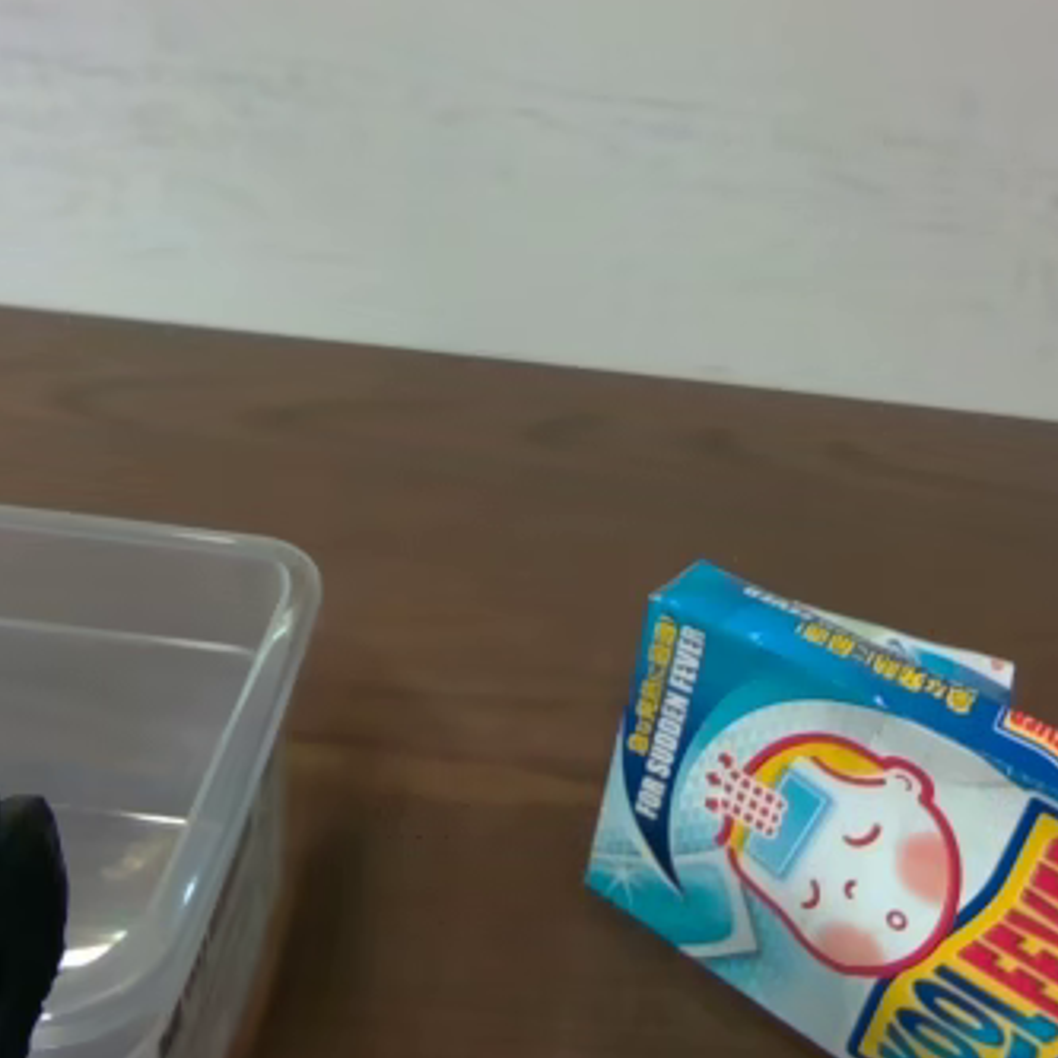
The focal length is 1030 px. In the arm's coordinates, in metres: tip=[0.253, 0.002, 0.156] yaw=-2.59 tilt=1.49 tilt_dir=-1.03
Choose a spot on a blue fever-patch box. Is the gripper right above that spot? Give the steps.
Blue fever-patch box: pixel (996, 849)
Spot straight below the gripper: below the image
Gap right in the image ≈ 0.096 m
Gap up in the image ≈ 0.089 m
Image right, in the arm's axes = (cos(yaw), sin(yaw)) = (cos(-2.59), sin(-2.59)) = (-0.852, -0.524)
Image up, in the arm's axes = (-sin(yaw), cos(yaw)) = (0.524, -0.852)
Move = gap right × image right + gap up × image up = 0.096 × (-0.852, -0.524) + 0.089 × (0.524, -0.852) = (-0.035, -0.126) m
Goal = tip + move = (0.253, 0.002) + (-0.035, -0.126) = (0.218, -0.124) m
Distance to move = √((-0.035)² + (-0.126)²) = 0.131 m
Lined up (within 0.02 m)? 0.131 ≥ 0.02, so no
